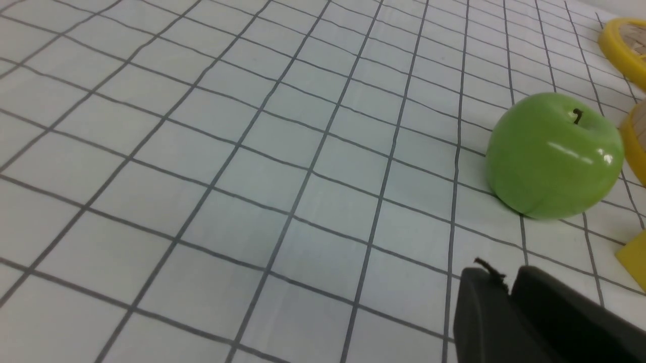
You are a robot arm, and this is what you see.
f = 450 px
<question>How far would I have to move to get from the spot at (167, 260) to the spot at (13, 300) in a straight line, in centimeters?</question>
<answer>6 centimeters.</answer>
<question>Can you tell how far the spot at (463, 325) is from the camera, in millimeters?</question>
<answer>108 millimeters.</answer>
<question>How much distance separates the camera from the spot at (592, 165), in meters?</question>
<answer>0.27 meters.</answer>
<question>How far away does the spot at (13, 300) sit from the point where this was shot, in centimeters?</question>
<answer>19 centimeters.</answer>
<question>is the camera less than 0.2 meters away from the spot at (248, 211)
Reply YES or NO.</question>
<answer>NO.</answer>
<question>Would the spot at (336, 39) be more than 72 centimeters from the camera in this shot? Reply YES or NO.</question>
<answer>NO.</answer>
